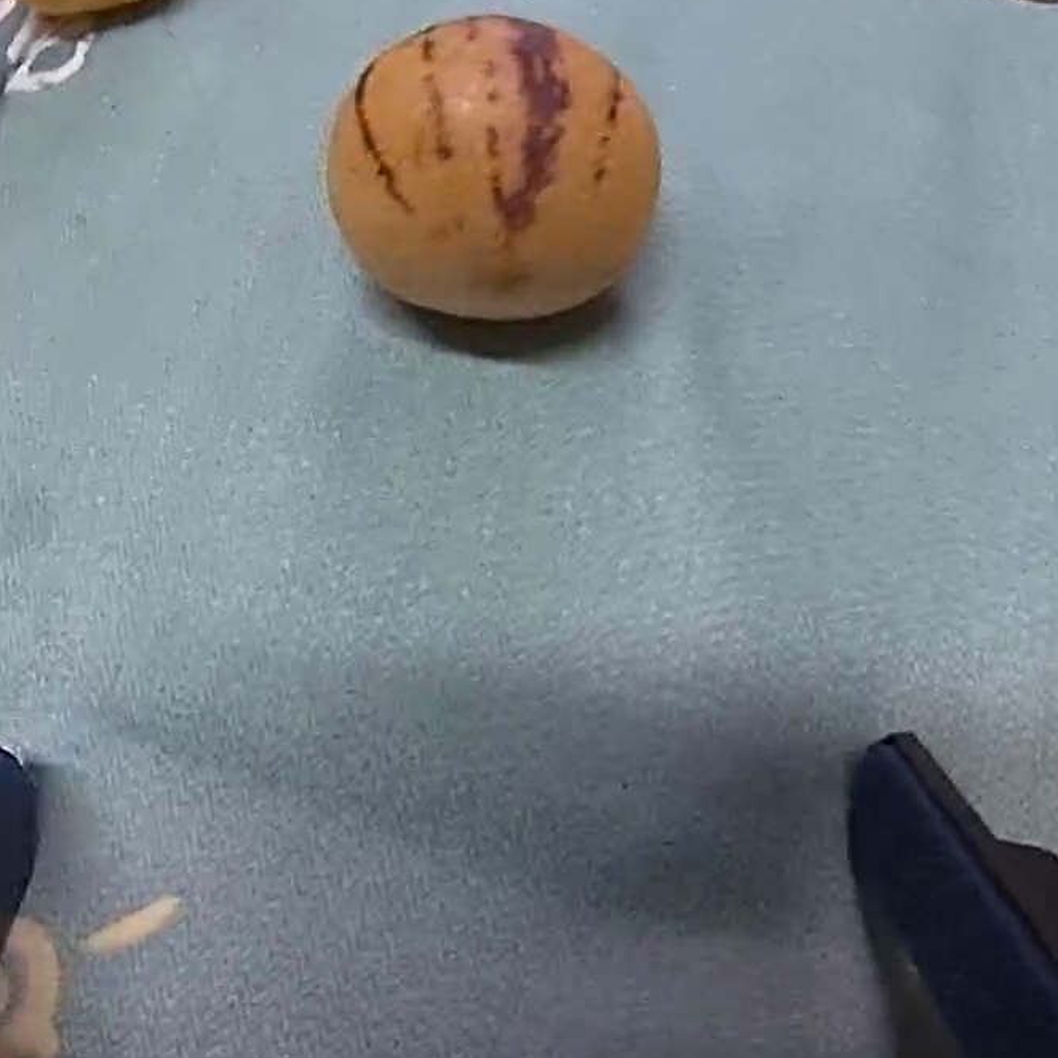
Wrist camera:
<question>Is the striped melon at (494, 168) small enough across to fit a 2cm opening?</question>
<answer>Nope</answer>
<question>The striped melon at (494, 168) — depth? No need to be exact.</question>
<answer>10cm</answer>
